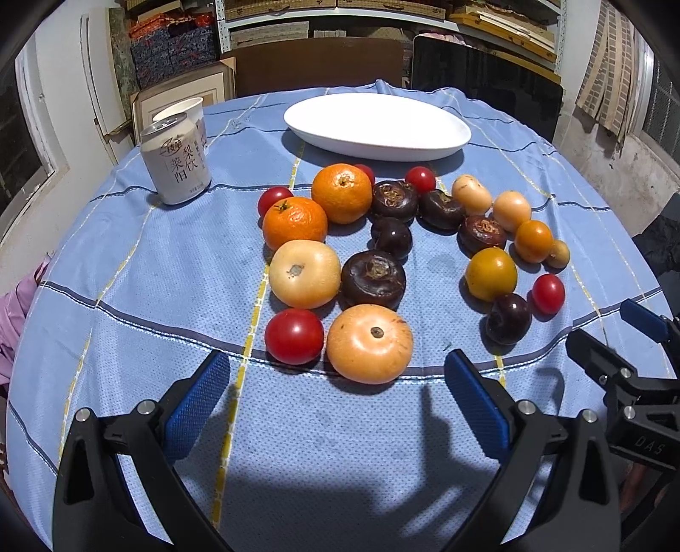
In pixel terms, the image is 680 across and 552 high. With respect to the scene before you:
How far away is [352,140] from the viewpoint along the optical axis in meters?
0.229

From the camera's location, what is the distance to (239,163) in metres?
0.279

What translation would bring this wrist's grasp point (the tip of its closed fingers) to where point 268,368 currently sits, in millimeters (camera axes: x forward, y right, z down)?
(9, -38, 16)

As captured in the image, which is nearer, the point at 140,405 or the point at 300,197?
the point at 140,405

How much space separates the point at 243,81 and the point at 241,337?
1346 mm

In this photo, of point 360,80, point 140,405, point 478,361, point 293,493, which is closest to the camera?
point 140,405

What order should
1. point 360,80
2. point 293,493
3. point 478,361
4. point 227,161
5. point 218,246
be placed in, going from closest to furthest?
point 293,493 < point 478,361 < point 218,246 < point 227,161 < point 360,80

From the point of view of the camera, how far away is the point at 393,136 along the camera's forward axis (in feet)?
1.025

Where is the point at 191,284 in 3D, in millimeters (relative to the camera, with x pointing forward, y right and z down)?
(175, -108, 3)

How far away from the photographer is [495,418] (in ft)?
0.205

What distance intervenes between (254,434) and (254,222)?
0.166 meters

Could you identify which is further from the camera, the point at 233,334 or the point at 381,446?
the point at 233,334

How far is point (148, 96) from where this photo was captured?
2.827ft

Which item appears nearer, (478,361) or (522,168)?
(478,361)

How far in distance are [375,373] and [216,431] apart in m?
0.093

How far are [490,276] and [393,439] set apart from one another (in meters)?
0.112

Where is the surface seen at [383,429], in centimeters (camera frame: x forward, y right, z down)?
(11.8, 2.5, 7.8)

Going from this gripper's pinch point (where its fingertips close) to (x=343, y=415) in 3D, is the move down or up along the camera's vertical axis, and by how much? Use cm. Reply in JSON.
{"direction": "down", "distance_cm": 3.6}

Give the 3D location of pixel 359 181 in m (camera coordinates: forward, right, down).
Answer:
(0.181, 0.017, -0.072)

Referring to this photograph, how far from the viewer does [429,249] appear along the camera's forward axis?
192 millimetres

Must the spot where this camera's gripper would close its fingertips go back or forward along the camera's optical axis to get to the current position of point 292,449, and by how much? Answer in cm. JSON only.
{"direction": "back", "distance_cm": 1.9}

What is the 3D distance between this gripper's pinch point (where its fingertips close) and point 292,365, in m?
0.030

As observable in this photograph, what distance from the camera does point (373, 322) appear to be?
12.5 centimetres

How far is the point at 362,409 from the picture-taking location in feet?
0.412

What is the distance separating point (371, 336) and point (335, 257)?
0.052m

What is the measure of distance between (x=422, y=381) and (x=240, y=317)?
118 millimetres

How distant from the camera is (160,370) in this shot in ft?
0.437
